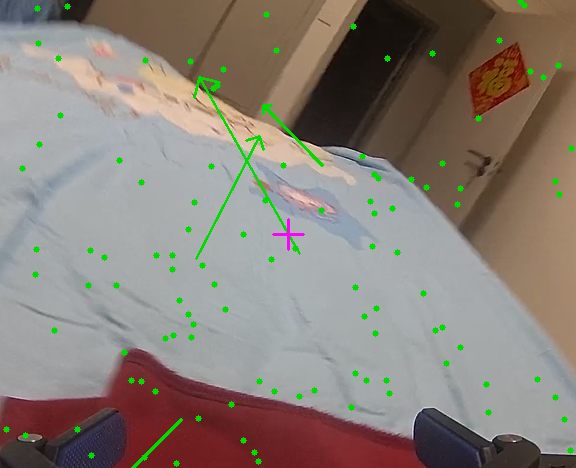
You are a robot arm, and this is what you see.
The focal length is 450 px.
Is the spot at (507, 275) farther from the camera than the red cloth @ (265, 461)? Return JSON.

{"estimate": true}

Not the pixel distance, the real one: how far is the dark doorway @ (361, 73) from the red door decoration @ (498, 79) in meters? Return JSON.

{"estimate_m": 1.99}

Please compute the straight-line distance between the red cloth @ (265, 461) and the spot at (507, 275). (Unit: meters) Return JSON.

{"estimate_m": 2.29}

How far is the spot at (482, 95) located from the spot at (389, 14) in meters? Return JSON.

{"estimate_m": 2.00}

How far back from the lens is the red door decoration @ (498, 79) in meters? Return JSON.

{"estimate_m": 2.33}

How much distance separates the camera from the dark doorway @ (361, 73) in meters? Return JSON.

{"estimate_m": 4.15}

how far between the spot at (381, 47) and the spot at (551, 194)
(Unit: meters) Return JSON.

{"estimate_m": 2.58}

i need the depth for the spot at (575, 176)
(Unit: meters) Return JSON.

{"estimate_m": 1.98}

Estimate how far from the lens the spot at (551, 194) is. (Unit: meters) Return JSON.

{"estimate_m": 2.10}

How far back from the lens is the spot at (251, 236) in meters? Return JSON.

{"estimate_m": 0.51}

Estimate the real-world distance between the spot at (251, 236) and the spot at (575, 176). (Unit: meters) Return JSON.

{"estimate_m": 2.16}

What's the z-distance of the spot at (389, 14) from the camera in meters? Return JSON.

{"estimate_m": 3.93}

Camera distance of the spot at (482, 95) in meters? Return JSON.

{"estimate_m": 2.43}

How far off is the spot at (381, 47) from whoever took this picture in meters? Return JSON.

{"estimate_m": 4.07}

